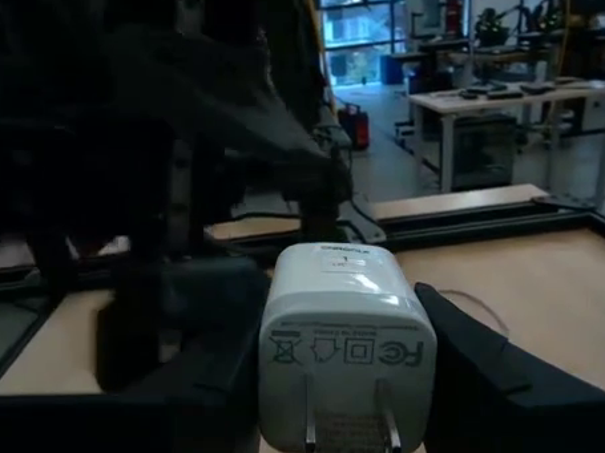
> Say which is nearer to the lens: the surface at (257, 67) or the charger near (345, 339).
the charger near (345, 339)
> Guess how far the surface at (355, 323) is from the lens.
0.074m
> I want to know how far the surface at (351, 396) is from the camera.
0.075m
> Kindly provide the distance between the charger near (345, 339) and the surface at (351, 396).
0.010m
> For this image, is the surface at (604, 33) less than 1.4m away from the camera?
nope
